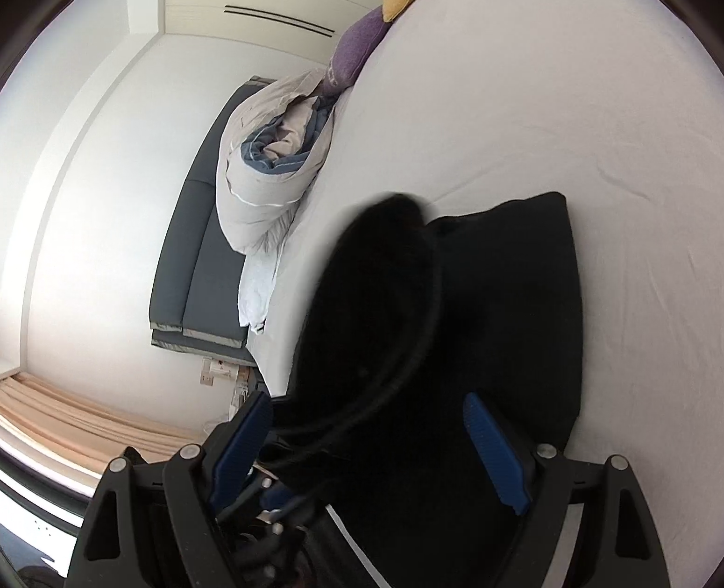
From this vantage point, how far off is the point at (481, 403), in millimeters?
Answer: It's about 95 mm away.
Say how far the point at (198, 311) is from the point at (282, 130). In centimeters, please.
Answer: I get 108.7 cm.
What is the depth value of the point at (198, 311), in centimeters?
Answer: Looks like 141.3 cm.
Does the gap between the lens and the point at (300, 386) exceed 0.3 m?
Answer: no
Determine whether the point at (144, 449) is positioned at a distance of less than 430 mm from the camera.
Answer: no
